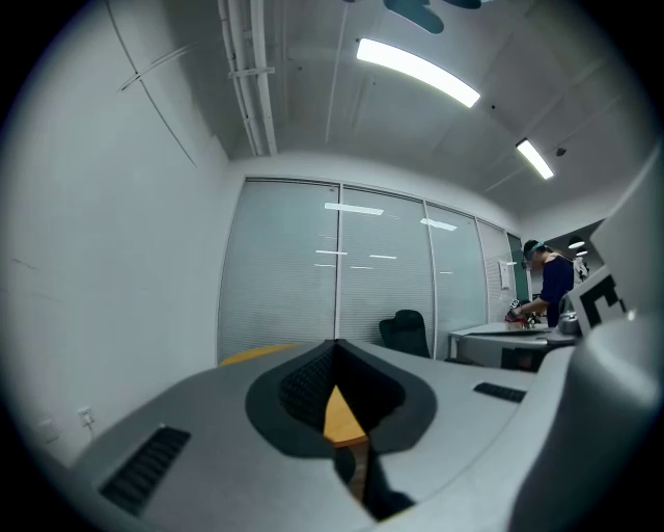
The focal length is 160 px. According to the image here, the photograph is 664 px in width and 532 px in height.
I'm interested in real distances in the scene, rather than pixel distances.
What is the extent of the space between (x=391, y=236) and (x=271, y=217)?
1.136 meters

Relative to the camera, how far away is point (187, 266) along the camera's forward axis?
918mm

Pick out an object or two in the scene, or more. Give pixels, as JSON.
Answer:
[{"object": "person", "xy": [546, 286]}]

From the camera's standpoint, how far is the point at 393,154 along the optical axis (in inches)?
65.20

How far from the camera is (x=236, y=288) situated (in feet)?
3.816

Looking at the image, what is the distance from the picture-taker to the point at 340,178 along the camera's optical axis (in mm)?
1475

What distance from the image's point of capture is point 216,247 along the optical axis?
1.157 meters

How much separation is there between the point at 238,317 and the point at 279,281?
1.513 feet

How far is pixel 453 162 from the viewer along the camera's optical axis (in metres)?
1.850

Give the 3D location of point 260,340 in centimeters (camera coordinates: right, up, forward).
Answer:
(-58.2, -59.3, 113.0)

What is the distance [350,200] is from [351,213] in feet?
0.490

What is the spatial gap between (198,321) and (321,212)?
55.04 inches

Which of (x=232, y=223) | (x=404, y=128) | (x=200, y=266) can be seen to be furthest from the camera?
(x=404, y=128)

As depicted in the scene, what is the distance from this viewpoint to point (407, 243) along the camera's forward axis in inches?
57.96

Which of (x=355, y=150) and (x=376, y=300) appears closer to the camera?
(x=376, y=300)

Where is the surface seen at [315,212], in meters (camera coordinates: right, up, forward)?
(-0.156, 0.494, 1.374)

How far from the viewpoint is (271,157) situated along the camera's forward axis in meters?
1.395

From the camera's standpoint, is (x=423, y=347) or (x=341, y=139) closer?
(x=423, y=347)
